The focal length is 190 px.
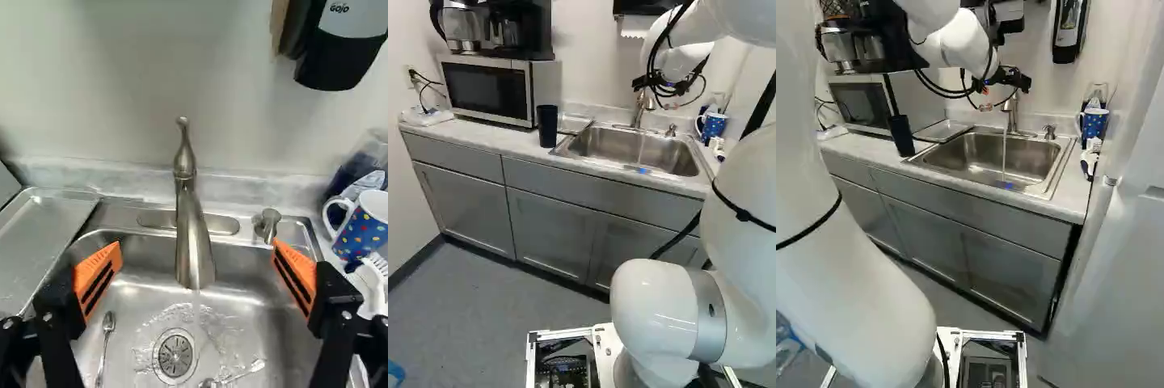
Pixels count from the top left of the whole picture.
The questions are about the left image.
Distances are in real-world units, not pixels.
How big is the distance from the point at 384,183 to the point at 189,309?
21.54 inches

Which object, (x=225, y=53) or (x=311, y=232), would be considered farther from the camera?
(x=311, y=232)

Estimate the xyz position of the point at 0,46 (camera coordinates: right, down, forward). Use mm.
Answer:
(-368, -281, 363)

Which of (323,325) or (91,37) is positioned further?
(91,37)

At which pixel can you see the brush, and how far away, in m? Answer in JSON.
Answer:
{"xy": [374, 285], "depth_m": 0.352}

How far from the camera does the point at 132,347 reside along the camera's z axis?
477 mm

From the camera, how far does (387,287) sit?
352mm

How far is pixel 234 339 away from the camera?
0.482m

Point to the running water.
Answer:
(197, 315)

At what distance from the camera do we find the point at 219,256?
485 mm

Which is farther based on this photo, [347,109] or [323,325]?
[347,109]

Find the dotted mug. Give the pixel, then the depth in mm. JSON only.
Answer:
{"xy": [372, 233], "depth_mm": 337}

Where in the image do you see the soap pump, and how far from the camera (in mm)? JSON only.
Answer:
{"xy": [269, 223], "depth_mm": 438}

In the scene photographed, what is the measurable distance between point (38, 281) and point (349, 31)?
2.097ft

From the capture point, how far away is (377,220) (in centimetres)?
31.8

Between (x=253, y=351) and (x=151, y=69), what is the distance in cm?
66.9

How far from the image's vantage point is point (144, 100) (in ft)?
1.332

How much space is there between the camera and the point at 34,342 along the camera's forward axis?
100mm

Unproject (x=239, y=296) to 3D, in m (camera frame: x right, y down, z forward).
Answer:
(0.128, 0.293, 0.537)

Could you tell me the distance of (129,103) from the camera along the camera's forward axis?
41.4 cm

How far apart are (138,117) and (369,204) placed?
486 millimetres

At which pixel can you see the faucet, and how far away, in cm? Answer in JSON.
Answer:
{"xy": [193, 235], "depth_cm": 22.9}
